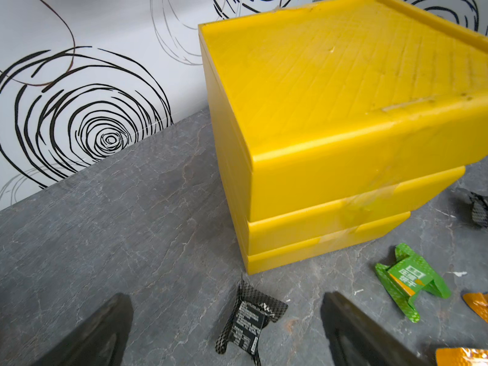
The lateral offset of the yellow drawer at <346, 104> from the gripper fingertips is 7.4 cm right.
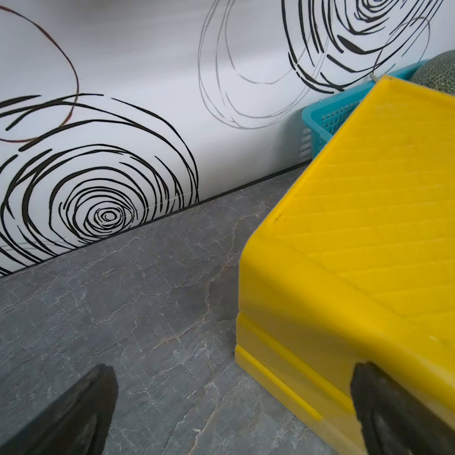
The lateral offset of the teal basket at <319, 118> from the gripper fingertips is 13.9 cm right.
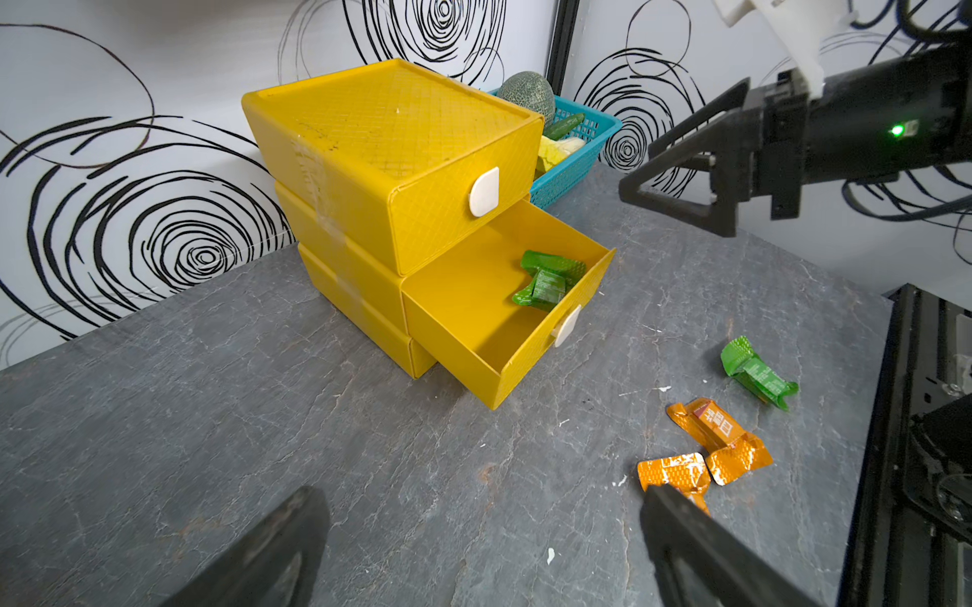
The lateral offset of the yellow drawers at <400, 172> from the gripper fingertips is 5.8 cm left.
